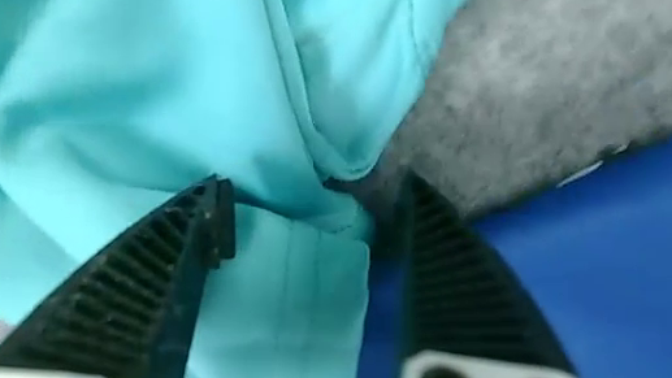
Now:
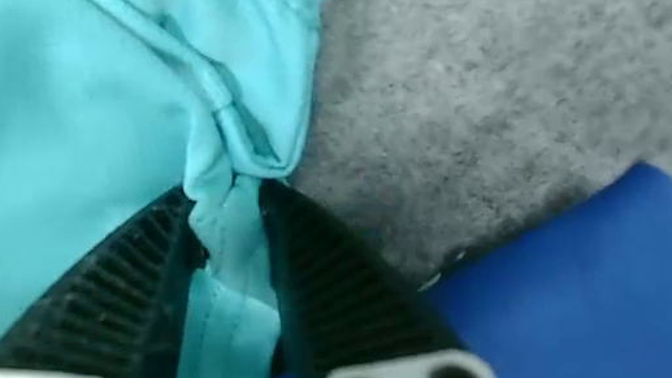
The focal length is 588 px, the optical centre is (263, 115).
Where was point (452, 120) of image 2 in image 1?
[640, 30]
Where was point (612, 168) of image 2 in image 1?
out of view
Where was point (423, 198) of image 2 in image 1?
[593, 98]
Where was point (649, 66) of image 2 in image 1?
out of view
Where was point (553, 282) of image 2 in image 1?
out of view
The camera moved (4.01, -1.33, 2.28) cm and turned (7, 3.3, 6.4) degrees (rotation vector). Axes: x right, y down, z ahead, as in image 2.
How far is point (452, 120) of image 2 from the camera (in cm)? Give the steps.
Same point in image 1: (640, 30)
Lens distortion: small
Corrected for the turn = (640, 30) rotated by (-7, -3.3, -6.4) degrees = (582, 66)
Parallax in x = 582 − 452 = 130 px
Pixels from centre = 582 − 263 = 319 px
Depth = (focal length × move right − pixels from centre × move ahead) ÷ parallax = (588 × 4.01 − 319 × 2.28) ÷ 130 = (2357.88 − 727.32) ÷ 130 = 1630.56 ÷ 130 = 12.5 cm
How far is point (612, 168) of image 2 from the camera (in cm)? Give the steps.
Same point in image 1: out of view, so can't triangulate
Depth ≈ 13.2 cm
